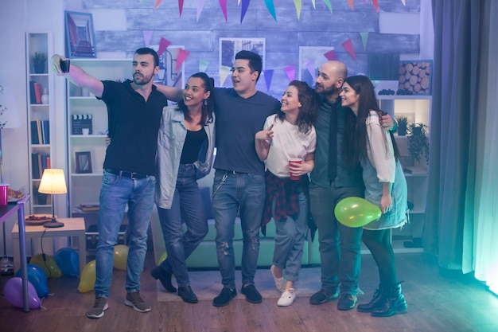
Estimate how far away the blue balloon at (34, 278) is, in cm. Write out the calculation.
Edge pixels: (18, 269), (47, 295)
True span ≈ 26.1 cm
Apparent span = sqrt((47 - 18)^2 + (295 - 269)^2) = 39 px
Focal length ≈ 640 px
Distance = focal length * true span / apparent span = 640 * 26.1 / 39 = 428.3 cm
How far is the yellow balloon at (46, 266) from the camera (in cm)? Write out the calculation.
Edge pixels: (35, 255), (61, 276)
True span ≈ 25.5 cm
Apparent span = sqrt((61 - 35)^2 + (276 - 255)^2) = 33 px
Distance = focal length * true span / apparent span = 640 * 25.5 / 33 = 494.5 cm
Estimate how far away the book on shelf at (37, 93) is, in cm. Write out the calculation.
Edge pixels: (37, 82), (39, 103)
True span ≈ 18.2 cm
Apparent span = sqrt((39 - 37)^2 + (103 - 82)^2) = 21 px
Distance = focal length * true span / apparent span = 640 * 18.2 / 21 = 554.7 cm
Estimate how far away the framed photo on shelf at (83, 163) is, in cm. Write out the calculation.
Edge pixels: (83, 151), (83, 173)
True span ≈ 20.4 cm
Apparent span = 173 - 151 = 22 px
Distance = focal length * true span / apparent span = 640 * 20.4 / 22 = 593.5 cm
